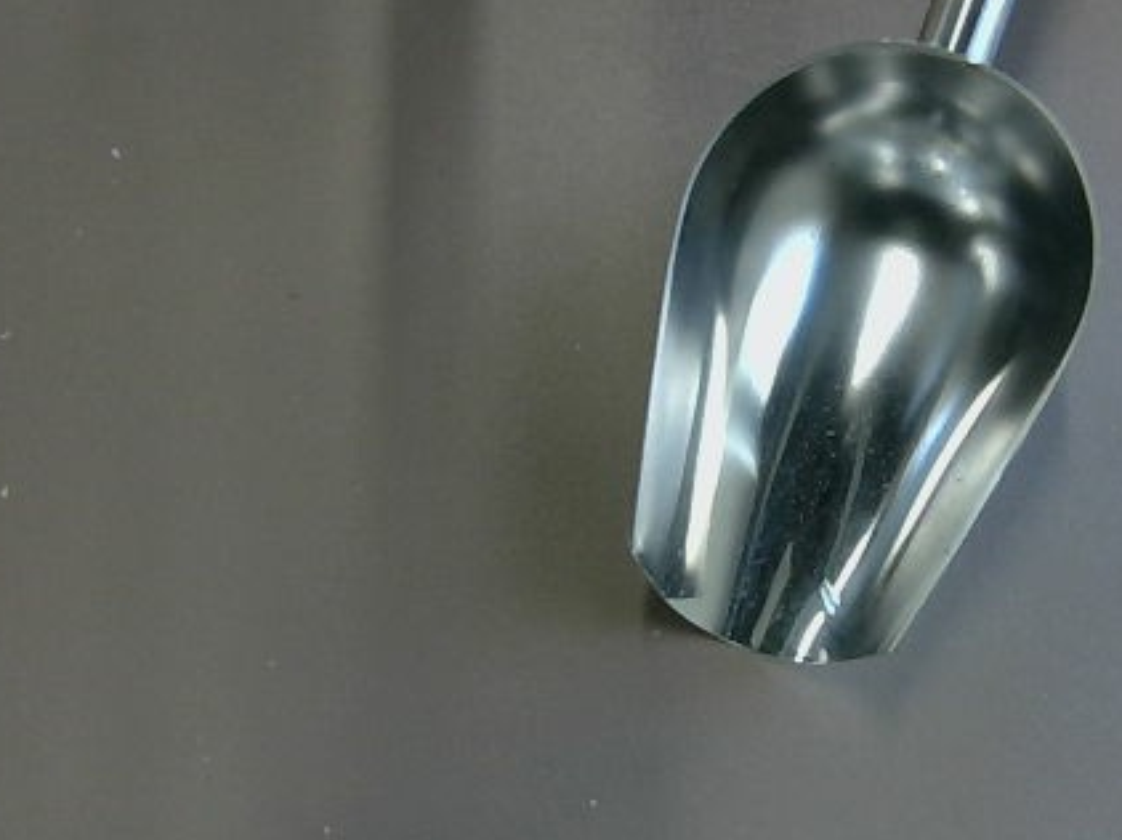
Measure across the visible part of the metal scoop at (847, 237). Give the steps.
Actual span ≈ 9.8 cm
Edges: (682, 206), (1092, 284)
Apparent span = √((1092 − 682)² + (284 − 206)²) = 417 px
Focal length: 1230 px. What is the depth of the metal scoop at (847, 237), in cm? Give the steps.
Distance from the camera = focal length × actual span ÷ apparent span = 1230 × 9.8 ÷ 417 = 28.9 cm
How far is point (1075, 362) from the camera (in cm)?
32.6
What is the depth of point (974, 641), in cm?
31.7
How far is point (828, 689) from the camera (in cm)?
31.6
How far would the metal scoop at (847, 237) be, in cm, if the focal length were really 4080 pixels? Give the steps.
Distance from the camera = focal length × actual span ÷ apparent span = 4080 × 9.8 ÷ 417 = 95.9 cm
